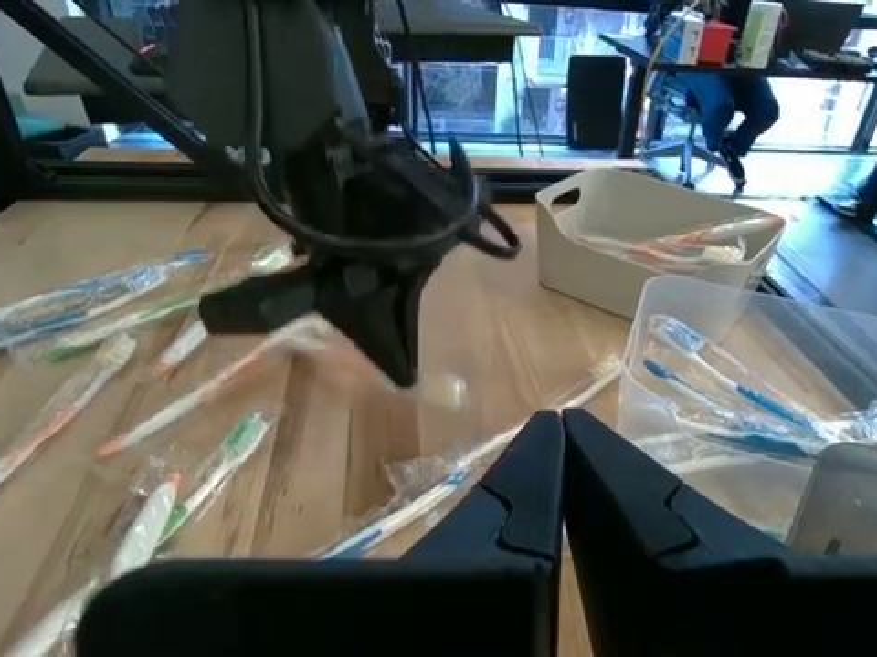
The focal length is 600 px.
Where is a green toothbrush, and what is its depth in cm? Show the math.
Position in the image: (242, 440)
Edges: (161, 539), (265, 414)
Apparent size = sqrt((265 - 161)**2 + (539 - 414)**2) = 163 px
True size ~ 9.1 cm
Depth = focal length * true size / apparent size = 600 * 9.1 / 163 = 33.5 cm
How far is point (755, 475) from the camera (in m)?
0.354
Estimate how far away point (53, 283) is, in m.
0.485
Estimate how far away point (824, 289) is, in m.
2.480
